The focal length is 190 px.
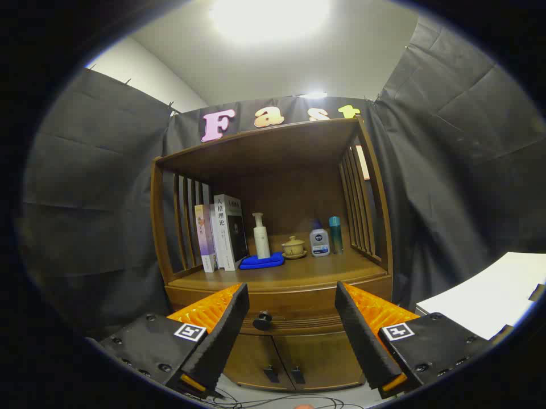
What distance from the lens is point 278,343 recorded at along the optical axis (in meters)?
0.324

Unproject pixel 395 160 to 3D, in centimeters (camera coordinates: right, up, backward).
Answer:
(83.4, 36.6, -105.7)

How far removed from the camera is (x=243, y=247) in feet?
2.161

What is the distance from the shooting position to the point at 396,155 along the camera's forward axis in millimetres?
1041

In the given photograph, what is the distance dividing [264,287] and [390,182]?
1176mm

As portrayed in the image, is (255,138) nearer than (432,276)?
Yes

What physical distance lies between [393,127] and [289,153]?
45.61 inches

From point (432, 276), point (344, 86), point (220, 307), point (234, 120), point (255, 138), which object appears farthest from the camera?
point (344, 86)

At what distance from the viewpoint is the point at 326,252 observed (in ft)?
1.885

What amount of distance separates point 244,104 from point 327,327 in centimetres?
179.4

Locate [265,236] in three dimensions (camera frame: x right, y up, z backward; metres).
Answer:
(-0.025, -0.122, -0.622)

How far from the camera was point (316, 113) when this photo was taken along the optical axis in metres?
1.362

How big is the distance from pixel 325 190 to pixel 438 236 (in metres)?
0.682

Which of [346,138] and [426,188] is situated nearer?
[346,138]

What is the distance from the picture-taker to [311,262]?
1.722 feet

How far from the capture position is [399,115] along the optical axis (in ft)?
3.296

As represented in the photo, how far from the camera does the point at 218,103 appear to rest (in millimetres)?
2704

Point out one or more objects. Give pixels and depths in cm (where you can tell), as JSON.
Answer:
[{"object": "small lidded cup", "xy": [293, 247], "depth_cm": 60.0}, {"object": "teal bottle", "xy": [335, 233], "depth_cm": 57.8}, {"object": "dark round knob", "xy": [263, 321], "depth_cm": 30.6}, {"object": "white pump bottle", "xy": [260, 236], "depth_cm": 61.3}, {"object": "white table", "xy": [490, 295]}, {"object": "brown wooden cabinet", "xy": [274, 272], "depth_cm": 47.0}]
